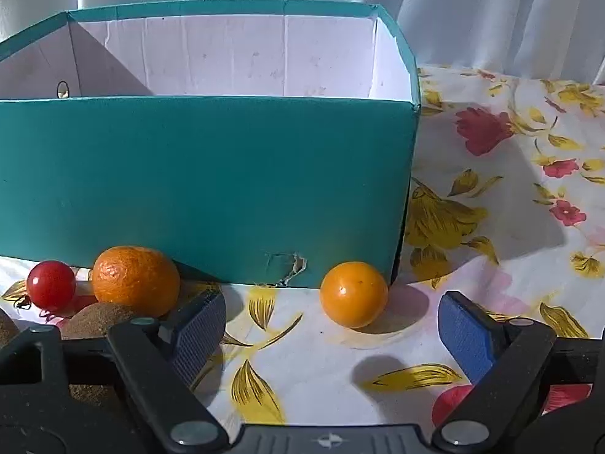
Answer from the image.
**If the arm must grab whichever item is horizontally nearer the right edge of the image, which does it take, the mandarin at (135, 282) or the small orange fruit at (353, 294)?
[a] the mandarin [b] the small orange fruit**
b

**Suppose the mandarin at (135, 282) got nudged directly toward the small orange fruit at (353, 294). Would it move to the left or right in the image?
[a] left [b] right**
b

